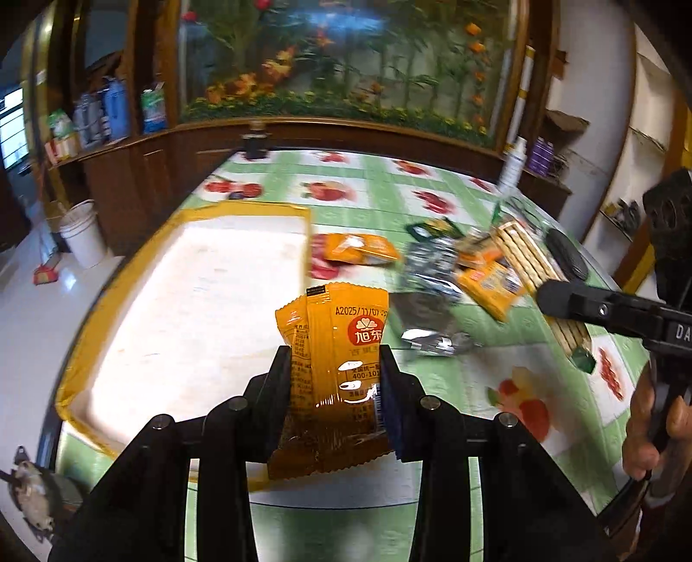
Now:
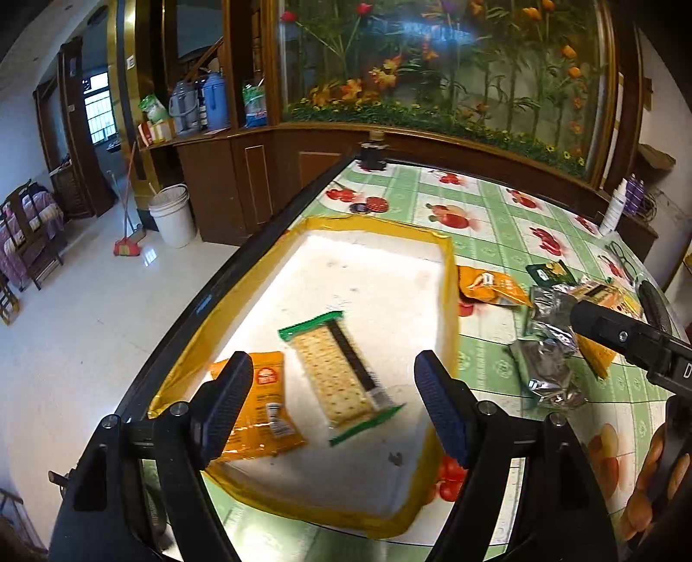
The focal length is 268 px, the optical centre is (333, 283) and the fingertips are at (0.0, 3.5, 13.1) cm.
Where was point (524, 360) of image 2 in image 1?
[397, 312]
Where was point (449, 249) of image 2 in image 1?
[309, 219]
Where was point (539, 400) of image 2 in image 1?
[417, 350]
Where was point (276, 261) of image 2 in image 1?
[153, 255]
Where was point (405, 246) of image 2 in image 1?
[269, 223]
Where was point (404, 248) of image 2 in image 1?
[269, 225]
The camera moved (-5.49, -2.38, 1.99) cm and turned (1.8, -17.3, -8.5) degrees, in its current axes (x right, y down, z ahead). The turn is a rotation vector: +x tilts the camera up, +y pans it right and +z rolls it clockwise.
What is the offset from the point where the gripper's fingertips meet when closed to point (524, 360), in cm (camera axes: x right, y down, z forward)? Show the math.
Same point in image 1: (397, 312)
Lens distortion: too large to triangulate
Depth by eye ≈ 18.6 cm
Right of the camera ≈ 17.1 cm
Down from the camera ≈ 6.9 cm
Offset = (right, down, depth) - fingertips = (17.1, 6.9, 18.6) - (0.0, 3.5, 13.1) = (17.1, 3.4, 5.5) cm
Between the fingers? no
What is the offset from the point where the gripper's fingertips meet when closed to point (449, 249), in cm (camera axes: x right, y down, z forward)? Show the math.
Same point in image 1: (309, 219)
Lens distortion: too large to triangulate
Depth by eye ≈ 27.5 cm
Right of the camera ≈ 12.9 cm
Down from the camera ≈ -3.8 cm
Offset = (right, down, depth) - fingertips = (12.9, -3.8, 27.5) - (0.0, 3.5, 13.1) = (12.9, -7.3, 14.4) cm
Between the fingers? no
